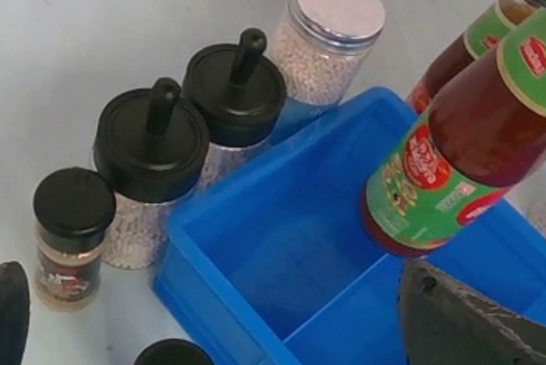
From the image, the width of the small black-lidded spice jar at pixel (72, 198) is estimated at 0.03 m.
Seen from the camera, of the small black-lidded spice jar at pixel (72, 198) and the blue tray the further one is the blue tray.
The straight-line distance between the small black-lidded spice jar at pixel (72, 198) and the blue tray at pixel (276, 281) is 0.17 m.
